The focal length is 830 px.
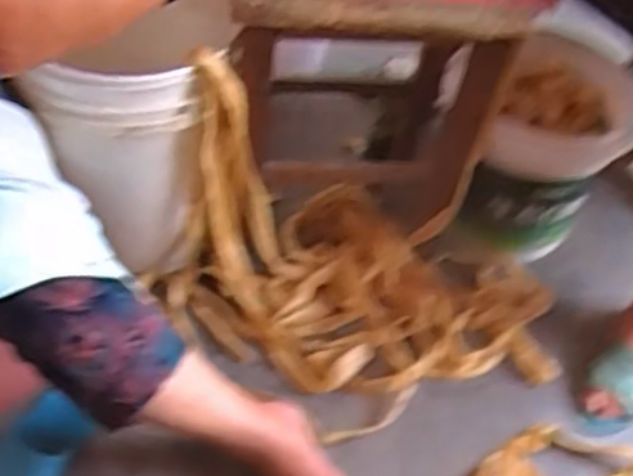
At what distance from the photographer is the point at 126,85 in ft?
2.95

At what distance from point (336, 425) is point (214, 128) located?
1.291ft

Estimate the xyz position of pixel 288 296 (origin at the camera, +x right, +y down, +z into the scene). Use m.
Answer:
(-0.038, 0.080, 1.130)

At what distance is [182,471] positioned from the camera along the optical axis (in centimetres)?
95.9

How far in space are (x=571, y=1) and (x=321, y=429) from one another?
77.2 cm

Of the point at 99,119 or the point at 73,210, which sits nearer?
the point at 73,210

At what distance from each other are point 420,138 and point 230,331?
45.4 centimetres

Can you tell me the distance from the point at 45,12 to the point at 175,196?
1.232 ft

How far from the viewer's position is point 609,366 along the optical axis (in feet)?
3.67

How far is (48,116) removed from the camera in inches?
37.22

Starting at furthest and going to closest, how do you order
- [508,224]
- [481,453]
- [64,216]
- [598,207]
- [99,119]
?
[598,207]
[508,224]
[481,453]
[99,119]
[64,216]

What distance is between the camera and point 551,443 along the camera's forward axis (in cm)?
104.3

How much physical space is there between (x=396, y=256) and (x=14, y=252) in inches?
23.64

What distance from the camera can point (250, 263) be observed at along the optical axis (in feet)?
3.67

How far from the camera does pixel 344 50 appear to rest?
52.84 inches

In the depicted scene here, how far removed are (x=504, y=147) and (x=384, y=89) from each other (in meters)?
0.26

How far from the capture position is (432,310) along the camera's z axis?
1148mm

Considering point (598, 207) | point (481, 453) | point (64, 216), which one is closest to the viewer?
point (64, 216)

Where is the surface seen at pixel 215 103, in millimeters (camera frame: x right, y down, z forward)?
(-117, -156, 954)

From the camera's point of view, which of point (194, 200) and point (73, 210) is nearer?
point (73, 210)

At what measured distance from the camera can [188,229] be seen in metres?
1.12

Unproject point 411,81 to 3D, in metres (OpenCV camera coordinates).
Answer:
(0.145, -0.240, 1.278)
